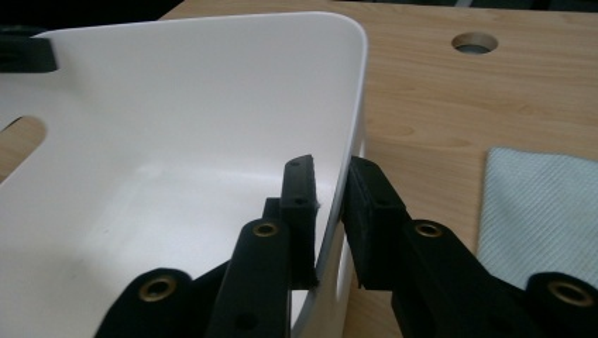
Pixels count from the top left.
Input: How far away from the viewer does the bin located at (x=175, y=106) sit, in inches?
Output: 10.4
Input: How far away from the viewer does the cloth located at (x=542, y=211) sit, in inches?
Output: 8.6
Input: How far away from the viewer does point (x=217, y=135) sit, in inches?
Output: 10.8
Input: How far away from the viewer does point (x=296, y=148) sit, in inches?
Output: 10.1
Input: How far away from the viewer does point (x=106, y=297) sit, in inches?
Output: 9.4
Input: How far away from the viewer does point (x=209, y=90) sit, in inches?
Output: 9.5
